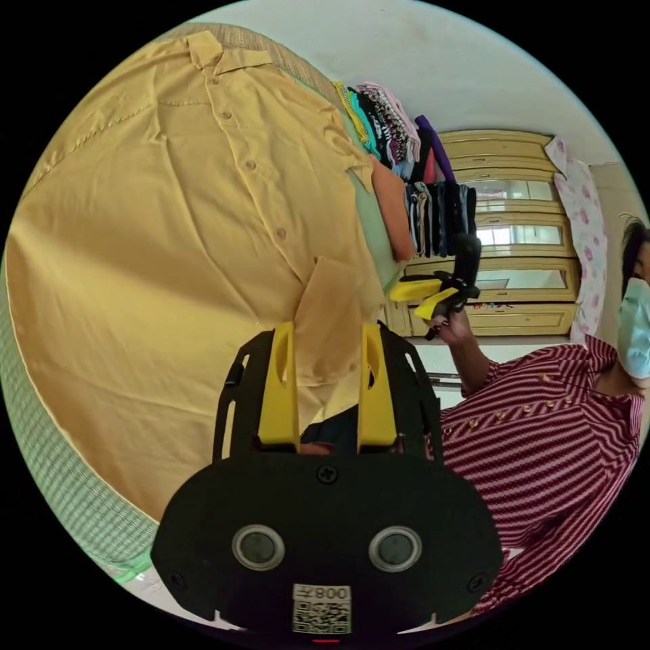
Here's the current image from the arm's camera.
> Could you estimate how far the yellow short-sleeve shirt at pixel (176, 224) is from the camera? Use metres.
0.106 m or so.
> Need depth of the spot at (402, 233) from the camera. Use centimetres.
It's roughly 61.5 cm from the lens.
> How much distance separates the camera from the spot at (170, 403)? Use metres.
Depth: 0.104 m.
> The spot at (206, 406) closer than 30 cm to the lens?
Yes.
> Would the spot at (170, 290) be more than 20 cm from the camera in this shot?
No.
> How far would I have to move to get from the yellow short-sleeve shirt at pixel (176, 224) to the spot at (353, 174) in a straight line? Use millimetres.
457 mm or so.
